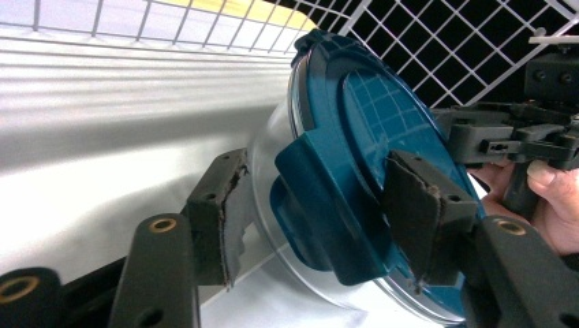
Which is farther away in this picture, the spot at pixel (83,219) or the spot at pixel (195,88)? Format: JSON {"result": "spot at pixel (195,88)"}
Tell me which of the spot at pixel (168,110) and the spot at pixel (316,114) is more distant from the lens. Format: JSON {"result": "spot at pixel (168,110)"}
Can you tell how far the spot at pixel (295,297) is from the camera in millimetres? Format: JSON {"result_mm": 156}
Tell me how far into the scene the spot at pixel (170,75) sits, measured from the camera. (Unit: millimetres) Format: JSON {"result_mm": 182}
